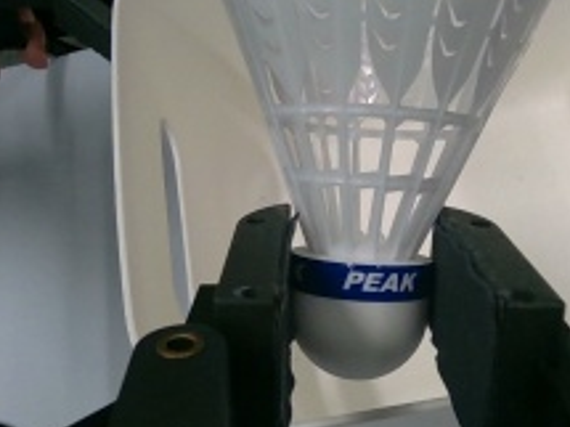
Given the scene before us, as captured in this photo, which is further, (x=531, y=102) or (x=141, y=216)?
(x=531, y=102)

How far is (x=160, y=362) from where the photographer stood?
0.066 meters

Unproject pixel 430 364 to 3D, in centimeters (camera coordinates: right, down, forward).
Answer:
(6.8, 7.1, 26.8)

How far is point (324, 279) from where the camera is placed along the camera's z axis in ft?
0.301

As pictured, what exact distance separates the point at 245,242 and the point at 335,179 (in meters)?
0.018

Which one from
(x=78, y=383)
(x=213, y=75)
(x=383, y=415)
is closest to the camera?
(x=383, y=415)

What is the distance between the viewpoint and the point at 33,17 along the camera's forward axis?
0.858 feet

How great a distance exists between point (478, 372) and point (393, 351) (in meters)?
0.018

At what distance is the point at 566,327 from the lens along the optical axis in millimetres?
71

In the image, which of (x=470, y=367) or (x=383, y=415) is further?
(x=383, y=415)

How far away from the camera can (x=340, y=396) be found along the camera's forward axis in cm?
26.8

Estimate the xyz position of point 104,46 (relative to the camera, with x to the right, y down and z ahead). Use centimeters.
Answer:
(-7.4, -6.8, 23.8)

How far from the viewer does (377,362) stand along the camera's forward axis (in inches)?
3.67

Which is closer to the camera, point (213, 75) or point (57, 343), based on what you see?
point (213, 75)

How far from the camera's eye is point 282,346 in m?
0.077

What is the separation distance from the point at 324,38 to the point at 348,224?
0.028m

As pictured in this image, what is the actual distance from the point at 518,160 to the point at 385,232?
247 millimetres

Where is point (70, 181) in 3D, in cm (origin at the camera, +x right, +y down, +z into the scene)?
(-12.8, -1.9, 34.8)

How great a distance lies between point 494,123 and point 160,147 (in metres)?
0.204

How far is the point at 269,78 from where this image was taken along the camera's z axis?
0.283 feet

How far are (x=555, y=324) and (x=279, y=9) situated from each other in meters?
0.054

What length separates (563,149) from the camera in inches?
12.26

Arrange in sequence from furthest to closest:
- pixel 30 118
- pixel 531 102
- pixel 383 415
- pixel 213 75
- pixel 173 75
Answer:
pixel 30 118, pixel 531 102, pixel 213 75, pixel 173 75, pixel 383 415
